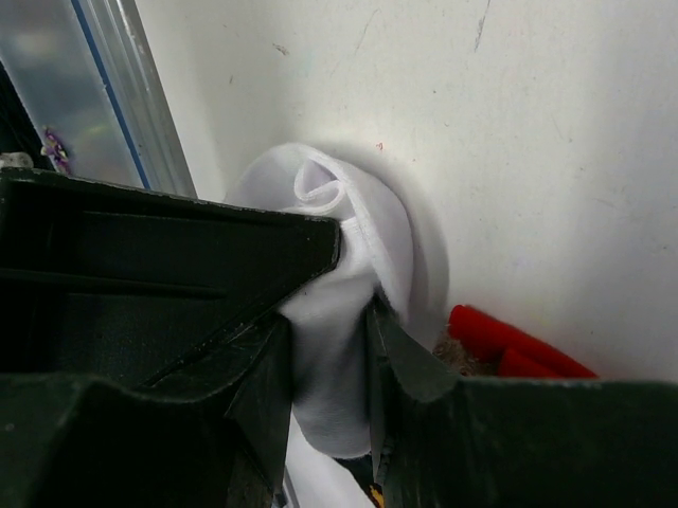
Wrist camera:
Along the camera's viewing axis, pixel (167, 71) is 20.8 cm out.
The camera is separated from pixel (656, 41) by 6.8 cm.
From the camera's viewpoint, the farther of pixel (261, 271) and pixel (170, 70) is pixel (170, 70).
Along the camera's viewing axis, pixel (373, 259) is 12.2 cm out.
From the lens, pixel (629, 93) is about 7.3 cm away.
